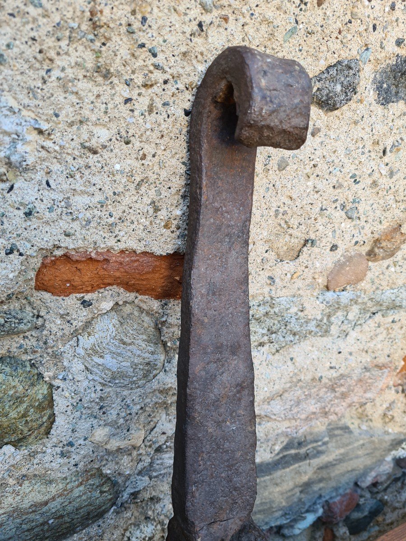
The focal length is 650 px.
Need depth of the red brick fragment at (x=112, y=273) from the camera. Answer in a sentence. Seen from the camera, the red brick fragment at (x=112, y=273) lies at a depth of 573 millimeters.
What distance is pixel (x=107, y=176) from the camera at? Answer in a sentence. The depth at pixel (x=107, y=176) is 537 millimeters.
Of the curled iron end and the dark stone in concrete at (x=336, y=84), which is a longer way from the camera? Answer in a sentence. Measured from the camera, the farther of the curled iron end and the dark stone in concrete at (x=336, y=84) is the dark stone in concrete.
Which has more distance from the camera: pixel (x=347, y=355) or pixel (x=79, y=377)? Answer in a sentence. Of the two, pixel (x=79, y=377) and pixel (x=347, y=355), the farther is pixel (x=347, y=355).
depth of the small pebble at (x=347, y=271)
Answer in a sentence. From where the picture was taken, the small pebble at (x=347, y=271) is about 675 millimeters away.
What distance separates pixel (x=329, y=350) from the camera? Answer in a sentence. Relative to the camera, pixel (x=329, y=350) sits at a depth of 705 millimeters.
